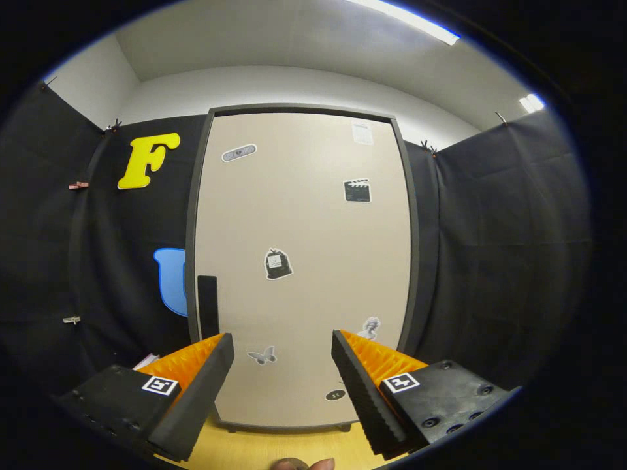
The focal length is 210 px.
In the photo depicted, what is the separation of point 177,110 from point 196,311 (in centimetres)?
101.7

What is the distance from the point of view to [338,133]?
0.33 meters

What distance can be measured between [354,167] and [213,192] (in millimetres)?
224

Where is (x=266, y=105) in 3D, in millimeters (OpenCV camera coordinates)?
(-75, -278, 322)

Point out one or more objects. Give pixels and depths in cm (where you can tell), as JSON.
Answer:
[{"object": "wooden floor", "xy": [279, 447]}, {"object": "shoe cabinet", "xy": [304, 261], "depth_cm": 29.9}, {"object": "dark vertical handle", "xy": [208, 305], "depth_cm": 26.7}]

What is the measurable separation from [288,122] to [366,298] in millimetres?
355

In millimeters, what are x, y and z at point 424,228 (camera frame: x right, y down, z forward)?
(541, -43, 945)

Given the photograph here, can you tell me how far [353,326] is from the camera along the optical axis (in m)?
0.30

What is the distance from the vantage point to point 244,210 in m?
0.29

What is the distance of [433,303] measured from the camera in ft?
2.96

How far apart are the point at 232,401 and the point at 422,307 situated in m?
0.96

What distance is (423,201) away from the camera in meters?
0.95

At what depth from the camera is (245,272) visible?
28.5 cm

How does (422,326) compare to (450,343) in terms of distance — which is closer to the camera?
(450,343)

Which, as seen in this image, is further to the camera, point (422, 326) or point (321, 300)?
point (422, 326)

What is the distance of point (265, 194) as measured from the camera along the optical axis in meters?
0.30

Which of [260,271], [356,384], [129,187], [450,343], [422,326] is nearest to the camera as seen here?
[356,384]

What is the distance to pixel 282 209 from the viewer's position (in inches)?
11.89
